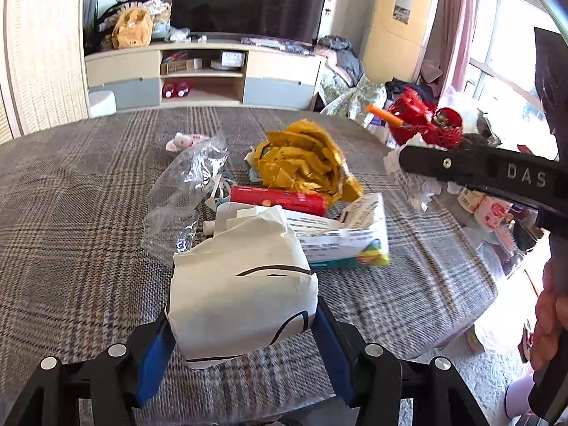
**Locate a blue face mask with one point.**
This photo doesn't show any blue face mask.

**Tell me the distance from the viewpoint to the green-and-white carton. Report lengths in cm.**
19 centimetres

